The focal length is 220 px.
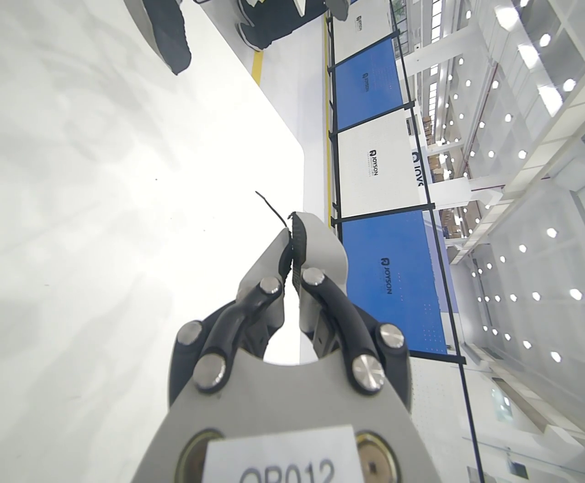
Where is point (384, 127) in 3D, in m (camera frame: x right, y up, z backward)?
(1.135, 1.310, -2.614)

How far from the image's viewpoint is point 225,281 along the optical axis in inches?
12.97

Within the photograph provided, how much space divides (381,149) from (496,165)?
4019 mm

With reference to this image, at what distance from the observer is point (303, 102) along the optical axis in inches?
92.11

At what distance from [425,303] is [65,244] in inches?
93.07

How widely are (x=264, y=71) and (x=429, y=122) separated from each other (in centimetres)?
574.8

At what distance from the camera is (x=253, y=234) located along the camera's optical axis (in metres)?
0.403

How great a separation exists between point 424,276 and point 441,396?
969 millimetres

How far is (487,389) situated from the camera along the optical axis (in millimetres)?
4664

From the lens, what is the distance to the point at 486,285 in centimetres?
549.2

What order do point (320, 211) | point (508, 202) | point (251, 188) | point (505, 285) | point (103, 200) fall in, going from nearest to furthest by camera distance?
point (103, 200) < point (251, 188) < point (320, 211) < point (508, 202) < point (505, 285)

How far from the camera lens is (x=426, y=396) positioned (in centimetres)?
170.2

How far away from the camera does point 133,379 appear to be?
21.0cm

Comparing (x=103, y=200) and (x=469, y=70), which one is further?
(x=469, y=70)

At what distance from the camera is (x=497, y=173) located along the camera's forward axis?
4626mm

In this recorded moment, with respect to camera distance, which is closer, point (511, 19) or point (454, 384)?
point (454, 384)

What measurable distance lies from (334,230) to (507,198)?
4481 millimetres

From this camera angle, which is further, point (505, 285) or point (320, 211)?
point (505, 285)

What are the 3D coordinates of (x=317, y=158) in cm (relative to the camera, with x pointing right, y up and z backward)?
(26.9, 87.8, -248.1)

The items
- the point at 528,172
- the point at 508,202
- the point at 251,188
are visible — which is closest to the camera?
the point at 251,188

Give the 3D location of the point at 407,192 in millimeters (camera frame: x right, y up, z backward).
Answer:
(1252, 431, -2300)

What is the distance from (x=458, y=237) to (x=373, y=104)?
15.721 ft

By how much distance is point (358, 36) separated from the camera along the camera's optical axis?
319.1 centimetres
